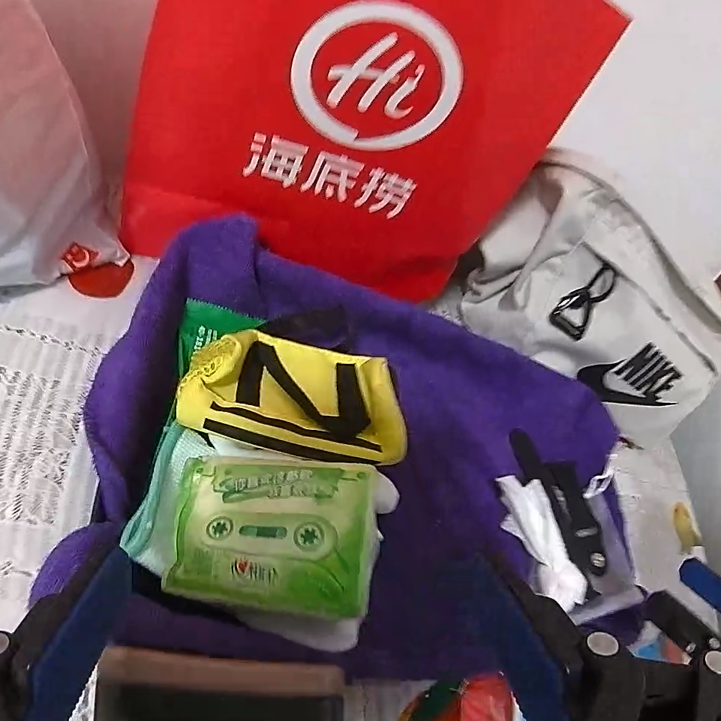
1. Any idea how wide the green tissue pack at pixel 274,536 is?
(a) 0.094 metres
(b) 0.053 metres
(b) 0.053 metres
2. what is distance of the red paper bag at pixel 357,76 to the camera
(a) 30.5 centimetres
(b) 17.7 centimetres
(b) 17.7 centimetres
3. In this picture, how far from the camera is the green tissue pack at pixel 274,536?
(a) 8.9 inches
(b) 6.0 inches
(b) 6.0 inches
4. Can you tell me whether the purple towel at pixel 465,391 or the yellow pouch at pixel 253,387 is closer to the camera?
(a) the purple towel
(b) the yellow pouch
(b) the yellow pouch
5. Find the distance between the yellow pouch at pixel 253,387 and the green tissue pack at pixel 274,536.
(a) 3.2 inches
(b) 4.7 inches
(a) 3.2 inches
